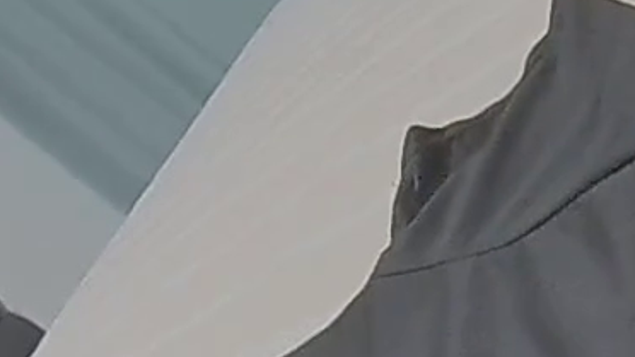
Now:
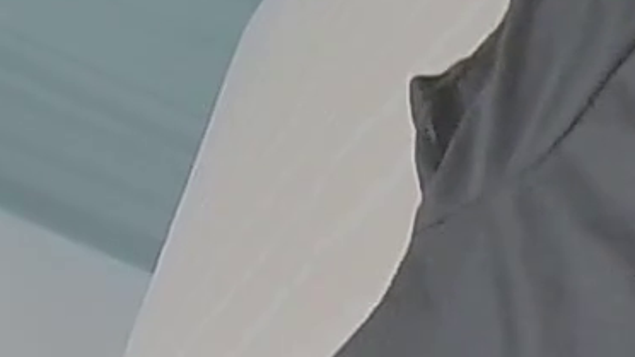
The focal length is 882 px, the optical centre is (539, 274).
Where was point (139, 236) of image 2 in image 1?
[123, 176]
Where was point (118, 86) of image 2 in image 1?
[143, 22]
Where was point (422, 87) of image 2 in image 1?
[418, 137]
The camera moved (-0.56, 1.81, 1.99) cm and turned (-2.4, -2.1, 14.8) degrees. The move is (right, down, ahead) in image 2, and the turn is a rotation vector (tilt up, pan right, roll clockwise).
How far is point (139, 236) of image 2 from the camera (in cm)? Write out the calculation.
Same point in image 1: (123, 176)
Lens distortion: too large to triangulate
Estimated depth ≈ 261.6 cm
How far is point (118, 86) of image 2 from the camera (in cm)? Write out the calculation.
Same point in image 1: (143, 22)
Lens distortion: too large to triangulate
Estimated depth ≈ 213.9 cm
